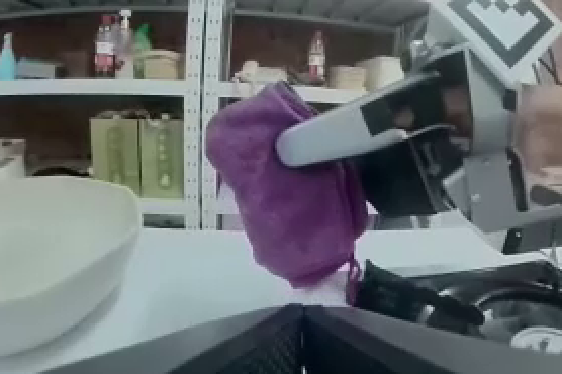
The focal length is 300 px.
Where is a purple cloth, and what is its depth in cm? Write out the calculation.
Pixel: (304, 217)
Endpoints: (247, 99), (333, 271)
Size in pixels = √((333 − 247)² + (271 − 99)²) = 192 px
Real size ≈ 13.1 cm
Depth = focal length × real size ÷ size in pixels = 300 × 13.1 ÷ 192 = 20.5 cm
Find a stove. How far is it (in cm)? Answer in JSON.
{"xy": [560, 304], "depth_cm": 17.3}
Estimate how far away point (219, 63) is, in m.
0.988
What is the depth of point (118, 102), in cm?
150.3
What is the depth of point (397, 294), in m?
0.188
